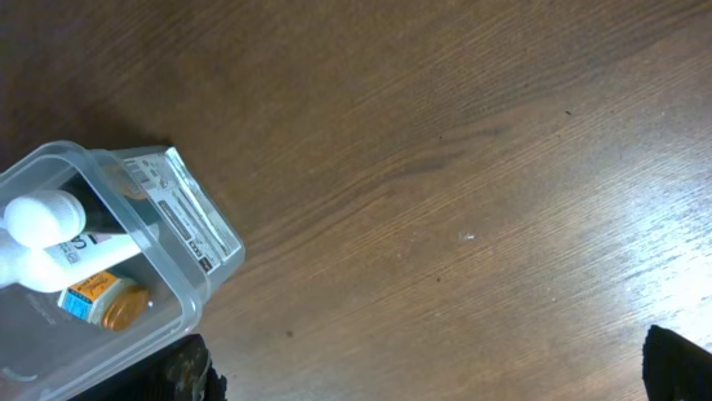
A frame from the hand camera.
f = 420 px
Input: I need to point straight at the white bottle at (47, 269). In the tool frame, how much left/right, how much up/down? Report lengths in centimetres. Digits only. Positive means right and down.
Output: [-21.8, 6.8]
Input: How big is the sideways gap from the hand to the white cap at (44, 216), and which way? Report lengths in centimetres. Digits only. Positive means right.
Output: -19.7
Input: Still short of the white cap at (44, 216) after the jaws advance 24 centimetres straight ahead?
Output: No.
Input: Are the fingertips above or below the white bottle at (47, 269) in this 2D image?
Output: Below.
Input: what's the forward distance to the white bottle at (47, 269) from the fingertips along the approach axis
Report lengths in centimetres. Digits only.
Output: 13.7
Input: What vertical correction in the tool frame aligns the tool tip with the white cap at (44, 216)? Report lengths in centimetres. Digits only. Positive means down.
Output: 2.8
